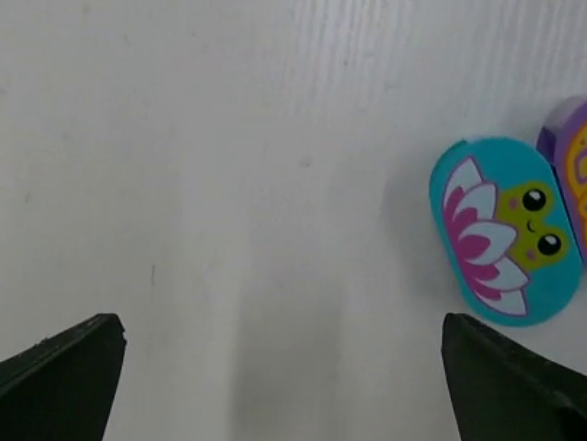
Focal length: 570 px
The camera is separated from pixel x=358, y=411 by 0.232 m.
The camera is separated from pixel x=58, y=260 by 0.249 m.
The camera is separated from pixel x=367, y=359 by 0.227 m.
The camera is separated from pixel x=306, y=193 by 0.221 m.
The camera is separated from pixel x=21, y=287 by 0.255 m.
The camera is separated from pixel x=48, y=319 by 0.255 m.
The image puts pixel x=580, y=348 at a depth of 0.209 m.
The Euclidean distance from pixel x=358, y=411 to pixel x=367, y=359 measures 0.024 m.
